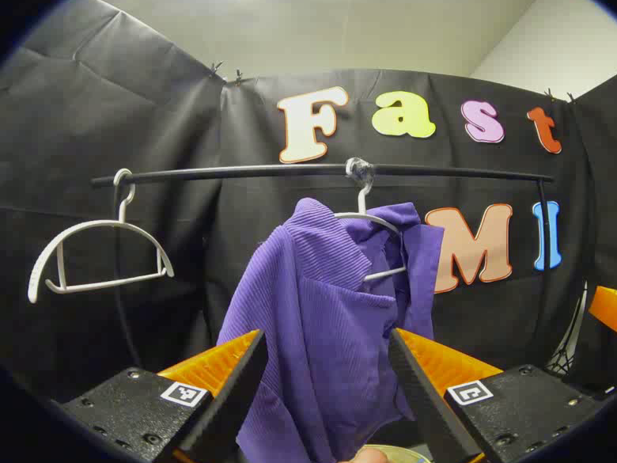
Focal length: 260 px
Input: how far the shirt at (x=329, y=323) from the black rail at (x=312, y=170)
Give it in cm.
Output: Close to 20.6 centimetres.
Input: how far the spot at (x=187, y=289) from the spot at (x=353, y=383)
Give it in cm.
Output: Close to 63.1 centimetres.
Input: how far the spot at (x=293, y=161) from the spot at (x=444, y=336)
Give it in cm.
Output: Close to 79.3 centimetres.
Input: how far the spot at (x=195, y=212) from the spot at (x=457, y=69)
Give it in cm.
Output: Close to 240.9 centimetres.
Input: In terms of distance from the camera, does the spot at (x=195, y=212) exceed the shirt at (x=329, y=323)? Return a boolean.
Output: True
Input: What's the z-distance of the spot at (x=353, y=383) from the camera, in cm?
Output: Its depth is about 18.7 centimetres.
